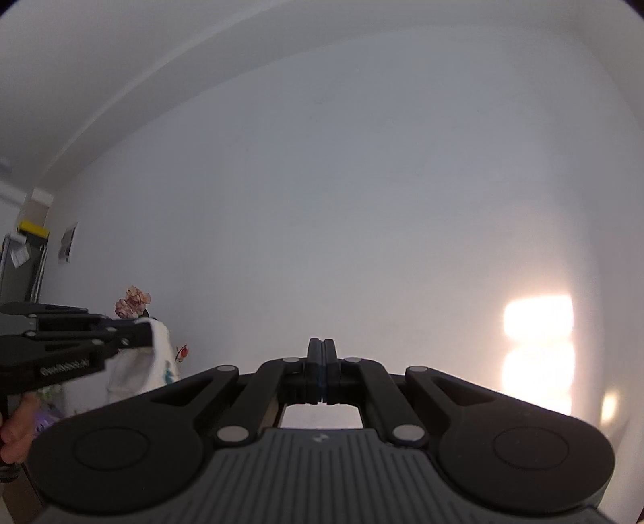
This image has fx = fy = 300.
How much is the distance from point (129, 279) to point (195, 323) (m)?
The distance is about 0.547 m.

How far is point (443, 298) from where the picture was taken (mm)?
About 753 mm.

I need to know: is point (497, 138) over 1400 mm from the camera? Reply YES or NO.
NO.

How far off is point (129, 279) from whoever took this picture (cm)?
Estimated at 126.2 cm.

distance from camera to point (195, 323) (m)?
Roughly 1.043 m.

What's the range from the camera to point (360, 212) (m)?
Roughly 0.880 m from the viewpoint.

